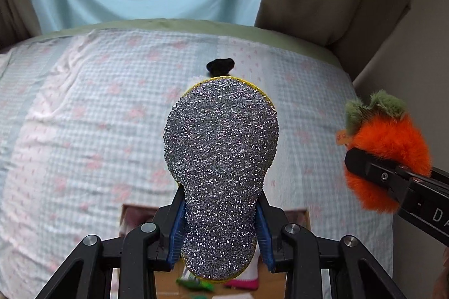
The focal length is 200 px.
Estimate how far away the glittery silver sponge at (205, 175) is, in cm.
10.1
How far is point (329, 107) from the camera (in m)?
0.566
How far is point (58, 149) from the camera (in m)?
0.379
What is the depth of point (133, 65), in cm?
52.2
